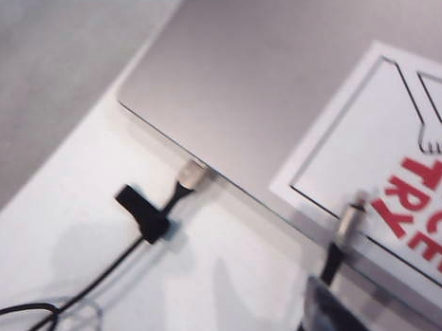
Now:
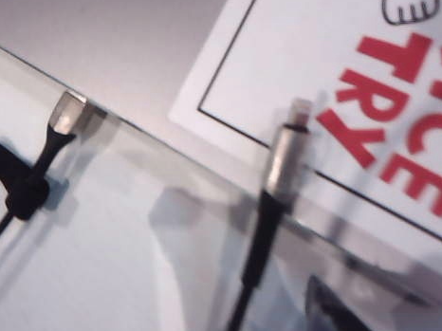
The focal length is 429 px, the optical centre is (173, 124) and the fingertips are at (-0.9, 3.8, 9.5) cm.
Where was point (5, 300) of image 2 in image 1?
[124, 300]
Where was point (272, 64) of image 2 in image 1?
[344, 164]
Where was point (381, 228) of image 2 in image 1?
[406, 276]
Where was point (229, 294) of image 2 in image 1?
[295, 314]
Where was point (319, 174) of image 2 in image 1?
[369, 238]
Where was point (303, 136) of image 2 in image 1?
[361, 213]
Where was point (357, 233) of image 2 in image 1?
[390, 278]
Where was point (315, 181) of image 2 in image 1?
[366, 242]
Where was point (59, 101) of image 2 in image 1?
[184, 165]
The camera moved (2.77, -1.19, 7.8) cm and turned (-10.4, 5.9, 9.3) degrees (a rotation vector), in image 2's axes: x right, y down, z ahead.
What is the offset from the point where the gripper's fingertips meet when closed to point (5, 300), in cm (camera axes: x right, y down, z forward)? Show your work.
In image 1: (124, 300)
Lens distortion: small
Corrected for the turn = (124, 300) rotated by (10.4, -5.9, -9.3) degrees = (105, 225)
Shift in x = 105 - 5 = 100 px
Pixels from centre = 105 - 173 = -68 px
Depth = (focal length * move right - pixels from centre * move ahead) / shift = (429 * 2.77 - (-68) * 7.8) / 100 = (1188.33 - (-530.4)) / 100 = 1718.73 / 100 = 17.2 cm
Right of the camera = (x - centre x) * depth / focal length = (5 - 173) * 17.2 / 429 = -6.7 cm
Down from the camera = (y - centre y) * depth / focal length = (300 - 124) * 17.2 / 429 = 7.1 cm
From the fingertips = (right, down, depth) - fingertips = (-6.7, 7.1, 17.2) - (-0.9, 3.8, 9.5) = (-5.8, 3.3, 7.7) cm
Is that point where the fingertips would close? no
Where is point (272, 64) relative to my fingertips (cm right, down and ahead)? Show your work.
In image 1: (344, 164)
Lens distortion: small
Corrected for the turn = (344, 164) rotated by (10.4, -5.9, -9.3) degrees = (293, 62)
Shift in x = 293 - 272 = 21 px
Pixels from centre = 293 - 173 = 120 px
Depth = (focal length * move right - pixels from centre * move ahead) / shift = (429 * 2.77 - 120 * 7.8) / 21 = (1188.33 - 936) / 21 = 252.33 / 21 = 12.0 cm
Right of the camera = (x - centre x) * depth / focal length = (272 - 173) * 12.0 / 429 = 2.8 cm
Down from the camera = (y - centre y) * depth / focal length = (64 - 124) * 12.0 / 429 = -1.7 cm
From the fingertips = (right, down, depth) - fingertips = (2.8, -1.7, 12.0) - (-0.9, 3.8, 9.5) = (3.7, -5.5, 2.5) cm
Is that point where the fingertips would close? no
